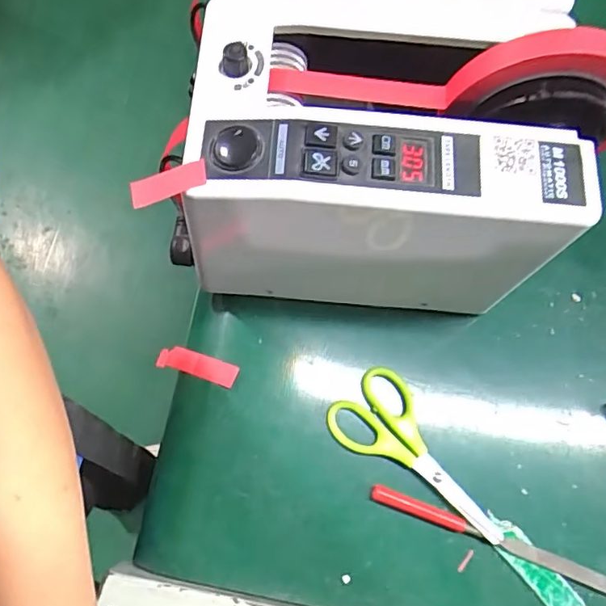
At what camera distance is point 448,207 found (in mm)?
267

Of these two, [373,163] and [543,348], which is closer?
[373,163]

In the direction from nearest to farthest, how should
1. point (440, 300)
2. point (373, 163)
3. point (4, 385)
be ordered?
point (4, 385) < point (373, 163) < point (440, 300)

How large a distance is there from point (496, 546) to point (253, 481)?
16.1 cm

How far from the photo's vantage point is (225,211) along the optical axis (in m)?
0.278

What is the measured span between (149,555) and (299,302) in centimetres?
19.7

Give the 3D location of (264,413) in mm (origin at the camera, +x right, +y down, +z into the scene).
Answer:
(-27, 75, 373)

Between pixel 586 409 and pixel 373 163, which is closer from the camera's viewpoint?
pixel 373 163

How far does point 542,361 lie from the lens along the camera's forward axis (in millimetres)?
405

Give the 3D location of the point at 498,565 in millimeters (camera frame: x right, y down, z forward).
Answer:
(125, 167, 356)

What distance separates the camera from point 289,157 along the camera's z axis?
0.270 m

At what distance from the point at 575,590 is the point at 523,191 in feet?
0.843

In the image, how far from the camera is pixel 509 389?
0.397 m

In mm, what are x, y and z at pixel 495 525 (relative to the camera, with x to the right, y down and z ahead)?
(123, 142, 356)

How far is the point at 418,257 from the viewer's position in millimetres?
319

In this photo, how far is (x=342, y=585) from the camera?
0.346 m

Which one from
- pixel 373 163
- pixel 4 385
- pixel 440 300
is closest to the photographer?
pixel 4 385

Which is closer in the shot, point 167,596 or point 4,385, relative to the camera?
point 4,385

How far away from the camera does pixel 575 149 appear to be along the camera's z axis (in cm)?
28.6

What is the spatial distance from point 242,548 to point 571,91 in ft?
1.066

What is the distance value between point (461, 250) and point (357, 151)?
8.5cm

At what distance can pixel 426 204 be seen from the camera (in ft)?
0.872

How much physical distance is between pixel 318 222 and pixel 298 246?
0.032 m
